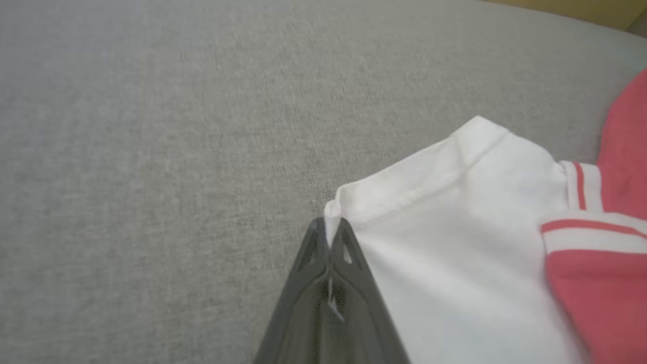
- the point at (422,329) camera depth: 9cm
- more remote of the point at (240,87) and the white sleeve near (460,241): the point at (240,87)
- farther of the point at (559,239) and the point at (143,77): the point at (143,77)
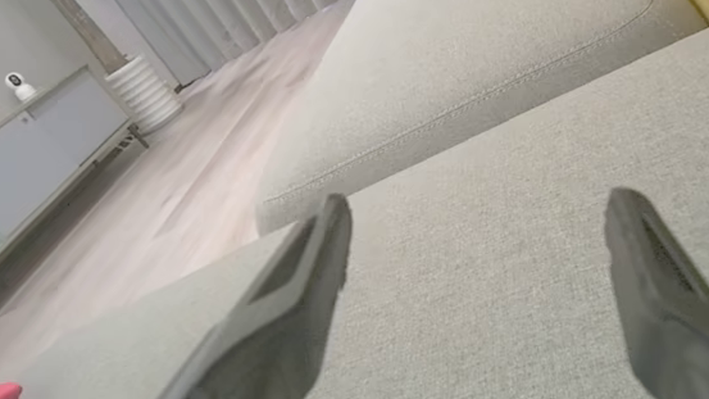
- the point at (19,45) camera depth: 341cm
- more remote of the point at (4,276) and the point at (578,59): the point at (4,276)
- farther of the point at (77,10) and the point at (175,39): the point at (175,39)
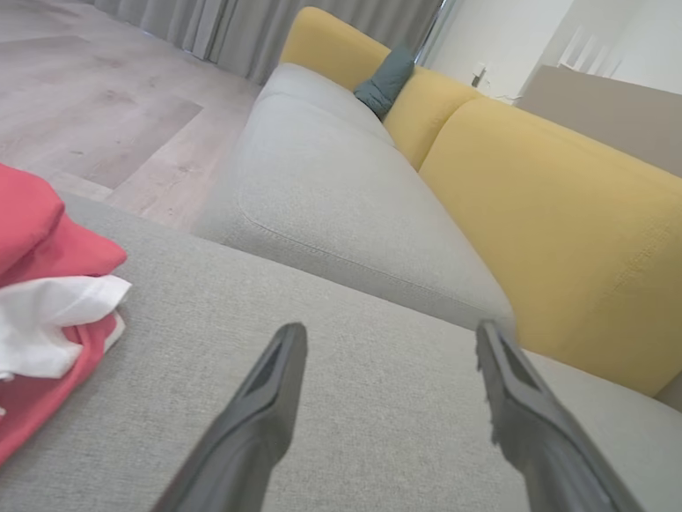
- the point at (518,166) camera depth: 105cm
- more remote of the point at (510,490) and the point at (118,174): the point at (118,174)
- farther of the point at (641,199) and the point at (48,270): the point at (641,199)
